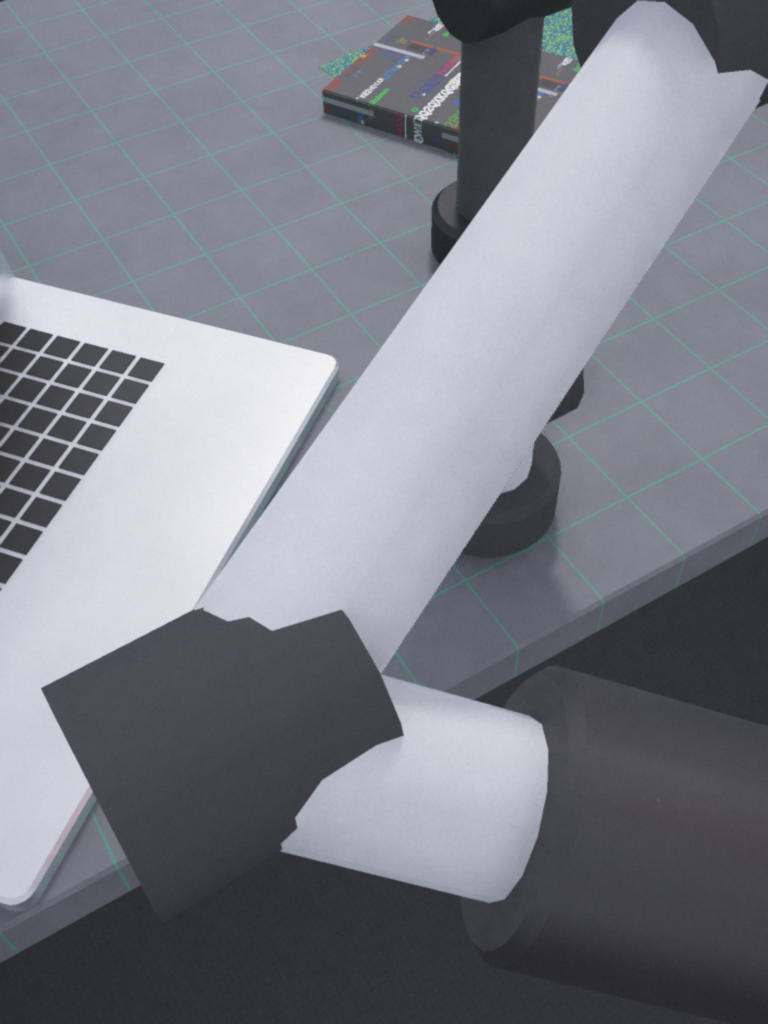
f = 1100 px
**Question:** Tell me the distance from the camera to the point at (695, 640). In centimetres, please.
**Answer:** 153.7

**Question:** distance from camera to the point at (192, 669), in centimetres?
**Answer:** 22.9

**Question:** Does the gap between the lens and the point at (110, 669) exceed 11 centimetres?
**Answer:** yes

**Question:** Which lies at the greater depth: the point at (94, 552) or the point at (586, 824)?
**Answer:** point at (94, 552)

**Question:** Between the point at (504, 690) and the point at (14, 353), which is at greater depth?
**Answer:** point at (504, 690)

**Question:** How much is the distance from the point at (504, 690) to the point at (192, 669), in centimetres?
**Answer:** 129.9

